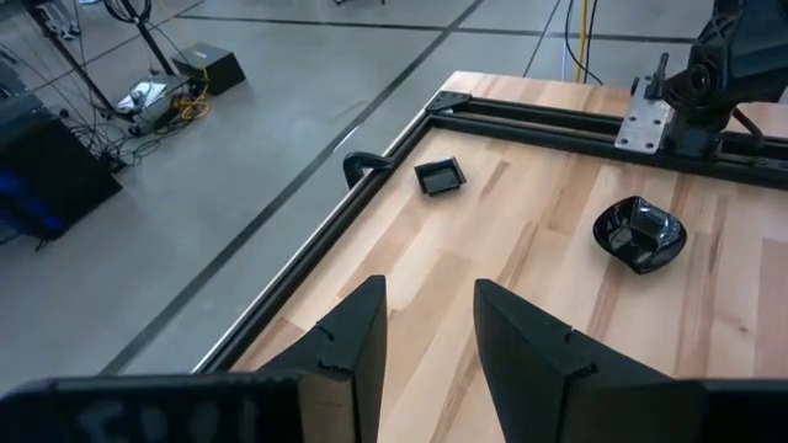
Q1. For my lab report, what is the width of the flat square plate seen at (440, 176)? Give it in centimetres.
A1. 6.1 cm

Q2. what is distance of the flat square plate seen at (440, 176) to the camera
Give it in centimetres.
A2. 56.9 cm

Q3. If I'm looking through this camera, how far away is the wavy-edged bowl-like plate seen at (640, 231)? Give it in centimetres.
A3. 42.5 cm

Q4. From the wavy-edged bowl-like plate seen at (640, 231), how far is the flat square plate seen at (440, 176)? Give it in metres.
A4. 0.258 m

